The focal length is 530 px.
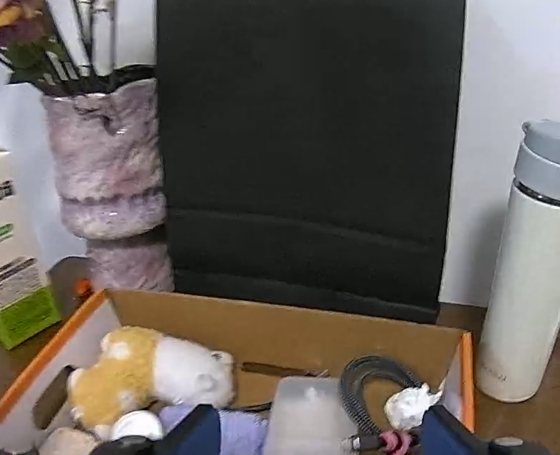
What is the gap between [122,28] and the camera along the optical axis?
52.0 cm

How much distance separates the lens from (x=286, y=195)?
1.422 feet

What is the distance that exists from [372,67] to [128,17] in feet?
0.951

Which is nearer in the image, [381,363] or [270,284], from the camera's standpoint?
[381,363]

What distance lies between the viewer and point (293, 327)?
1.406 ft

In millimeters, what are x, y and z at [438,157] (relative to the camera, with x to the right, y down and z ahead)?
(112, -51, 367)

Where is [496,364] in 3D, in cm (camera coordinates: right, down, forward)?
(17.6, 10.9, 39.8)

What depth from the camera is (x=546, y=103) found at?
16.81 inches

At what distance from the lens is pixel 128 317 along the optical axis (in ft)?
1.548

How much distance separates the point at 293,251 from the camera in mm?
454

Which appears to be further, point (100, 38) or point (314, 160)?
point (100, 38)

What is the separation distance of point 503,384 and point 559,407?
6.1cm

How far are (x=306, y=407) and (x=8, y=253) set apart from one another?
32.4 cm

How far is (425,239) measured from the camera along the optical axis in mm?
400

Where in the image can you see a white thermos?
(531, 262)

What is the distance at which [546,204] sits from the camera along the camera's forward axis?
322 mm

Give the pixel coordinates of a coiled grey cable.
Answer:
[371,383]

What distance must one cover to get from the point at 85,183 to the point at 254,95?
0.183 m
